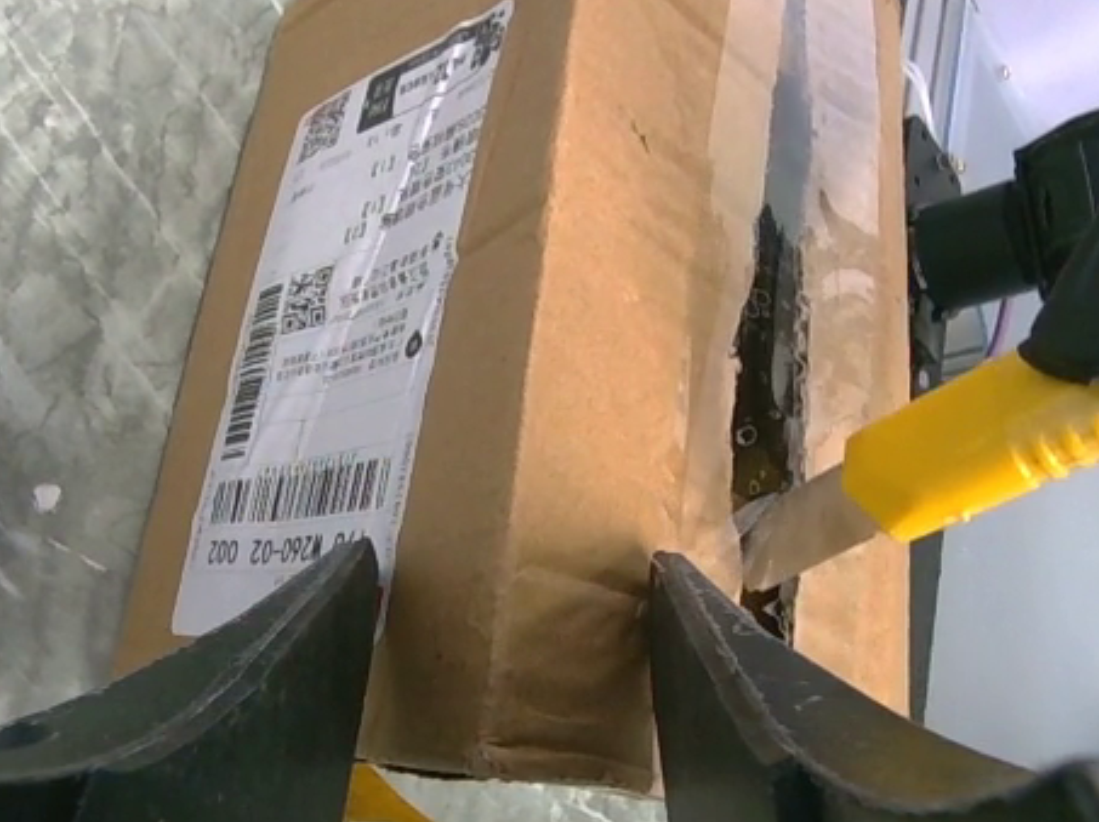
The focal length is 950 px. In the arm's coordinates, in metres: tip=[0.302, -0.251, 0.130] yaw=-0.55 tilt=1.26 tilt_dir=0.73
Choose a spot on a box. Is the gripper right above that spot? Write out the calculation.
Box: pixel (542, 112)
Where the gripper would land: (509, 572)
Error right in the picture ≈ -0.006 m (measured in the arm's xy plane; from this camera angle, the point appears right of the landing spot)
Error up in the picture ≈ 0.073 m
Picture right, in the arm's axes = (cos(yaw), sin(yaw)) = (cos(-0.55), sin(-0.55)) = (0.853, -0.523)
Picture up, in the arm's axes = (-sin(yaw), cos(yaw)) = (0.523, 0.853)
Move = error right · picture right + error up · picture up = -0.006 · (0.853, -0.523) + 0.073 · (0.523, 0.853) = (0.033, 0.065) m
Target = tip + move = (0.302, -0.251) + (0.033, 0.065) = (0.335, -0.186) m
Distance to move = √(0.033² + 0.065²) = 0.073 m
Lined up (within 0.02 m)? 0.073 ≥ 0.02, so no
